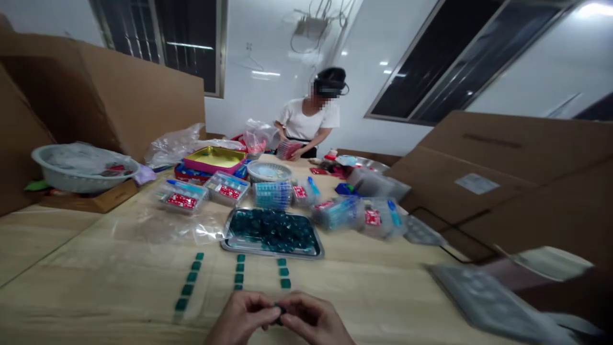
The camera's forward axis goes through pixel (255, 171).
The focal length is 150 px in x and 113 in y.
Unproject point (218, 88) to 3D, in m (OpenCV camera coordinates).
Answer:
(-0.422, -1.276, 1.729)

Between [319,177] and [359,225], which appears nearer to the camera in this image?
[359,225]

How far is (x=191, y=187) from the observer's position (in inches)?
19.96

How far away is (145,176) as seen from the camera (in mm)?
620

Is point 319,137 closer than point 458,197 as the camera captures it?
No

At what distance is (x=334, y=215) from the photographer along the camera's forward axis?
490 mm

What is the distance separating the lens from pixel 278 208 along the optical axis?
58.9 centimetres

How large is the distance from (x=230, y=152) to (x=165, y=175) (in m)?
0.37

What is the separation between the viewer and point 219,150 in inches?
33.70

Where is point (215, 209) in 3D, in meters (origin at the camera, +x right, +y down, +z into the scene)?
(-0.156, 0.193, 0.588)

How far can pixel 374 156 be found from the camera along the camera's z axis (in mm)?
2305

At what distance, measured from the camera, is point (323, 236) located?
1.668 feet

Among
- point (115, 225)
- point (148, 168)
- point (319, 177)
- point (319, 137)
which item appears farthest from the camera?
point (319, 137)

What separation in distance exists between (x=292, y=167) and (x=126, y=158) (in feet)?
2.93

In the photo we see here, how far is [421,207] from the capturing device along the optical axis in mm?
683

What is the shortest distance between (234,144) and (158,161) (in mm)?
393

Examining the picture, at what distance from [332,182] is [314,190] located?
0.41 metres

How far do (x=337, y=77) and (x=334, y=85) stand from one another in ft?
0.15

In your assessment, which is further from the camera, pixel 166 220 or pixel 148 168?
pixel 148 168

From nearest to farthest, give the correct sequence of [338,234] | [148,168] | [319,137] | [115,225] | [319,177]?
[115,225]
[338,234]
[148,168]
[319,177]
[319,137]

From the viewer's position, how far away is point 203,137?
3.779ft

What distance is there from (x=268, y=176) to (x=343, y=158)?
2.075 ft

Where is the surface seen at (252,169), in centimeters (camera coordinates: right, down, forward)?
(-1.5, -1.7, 77.0)
